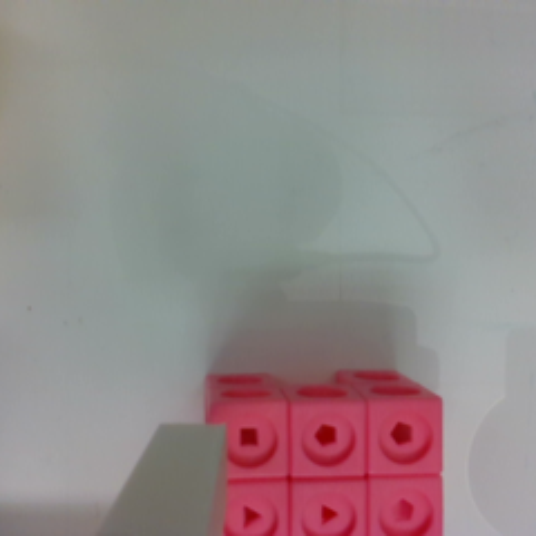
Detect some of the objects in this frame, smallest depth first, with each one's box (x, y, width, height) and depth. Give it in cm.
- pink linking cube block: [205, 382, 83, 98]; 17.1 cm
- pink linking cube block: [223, 480, 67, 56]; 17.2 cm
- pink linking cube block: [284, 384, 82, 94]; 17.3 cm
- pink linking cube block: [290, 478, 78, 58]; 17.4 cm
- pink linking cube block: [355, 384, 87, 92]; 17.5 cm
- pink linking cube block: [368, 476, 76, 60]; 17.9 cm
- pink linking cube block: [335, 368, 78, 16]; 20.4 cm

